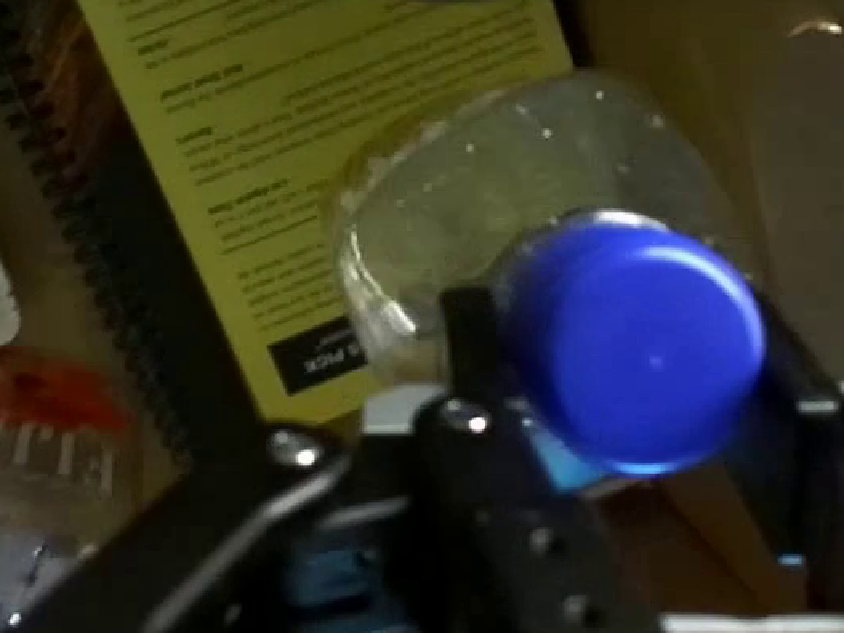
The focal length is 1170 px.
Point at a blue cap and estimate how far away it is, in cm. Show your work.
Position in the image: (635, 346)
Edge pixels: (547, 235), (726, 440)
Apparent span = √((726 - 547)² + (440 - 235)²) = 272 px
Real span ≈ 3.5 cm
Distance = focal length · real span / apparent span = 1170 · 3.5 / 272 = 15.1 cm
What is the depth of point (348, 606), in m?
0.119
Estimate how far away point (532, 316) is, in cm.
14.9
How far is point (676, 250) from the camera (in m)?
0.149
